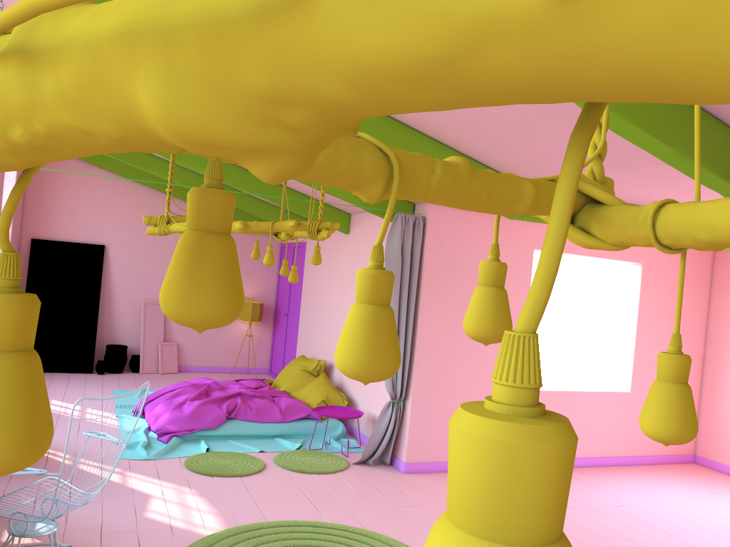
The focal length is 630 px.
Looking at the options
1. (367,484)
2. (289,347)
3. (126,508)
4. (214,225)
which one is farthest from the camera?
(289,347)

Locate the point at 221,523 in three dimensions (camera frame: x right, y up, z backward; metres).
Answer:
(-1.14, -1.93, -5.02)

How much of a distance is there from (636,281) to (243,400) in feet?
17.0

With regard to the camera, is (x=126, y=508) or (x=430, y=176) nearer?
(x=430, y=176)

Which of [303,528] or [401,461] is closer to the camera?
[303,528]

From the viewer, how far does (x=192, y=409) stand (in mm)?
7367

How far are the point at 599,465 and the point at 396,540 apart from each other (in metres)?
3.93

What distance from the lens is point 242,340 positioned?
12137mm

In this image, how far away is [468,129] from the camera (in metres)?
4.47

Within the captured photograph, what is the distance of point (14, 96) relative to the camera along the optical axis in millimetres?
424

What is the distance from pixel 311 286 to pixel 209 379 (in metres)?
2.42

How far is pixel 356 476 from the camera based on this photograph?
654 centimetres

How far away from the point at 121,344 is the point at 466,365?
6.95m

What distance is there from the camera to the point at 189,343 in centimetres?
1176

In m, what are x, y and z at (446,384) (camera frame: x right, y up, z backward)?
(0.90, -1.14, -6.95)

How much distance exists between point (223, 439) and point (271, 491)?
1752 millimetres

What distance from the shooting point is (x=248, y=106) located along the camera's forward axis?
13.0 inches

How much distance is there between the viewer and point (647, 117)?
9.92ft

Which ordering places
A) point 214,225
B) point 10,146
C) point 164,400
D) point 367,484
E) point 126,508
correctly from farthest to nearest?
point 164,400 > point 367,484 > point 126,508 > point 214,225 > point 10,146

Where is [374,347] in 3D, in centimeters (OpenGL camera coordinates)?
(1, -10, -92)

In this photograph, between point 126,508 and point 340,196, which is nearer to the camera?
point 126,508

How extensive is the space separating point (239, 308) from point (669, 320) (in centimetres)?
848

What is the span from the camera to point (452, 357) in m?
6.96
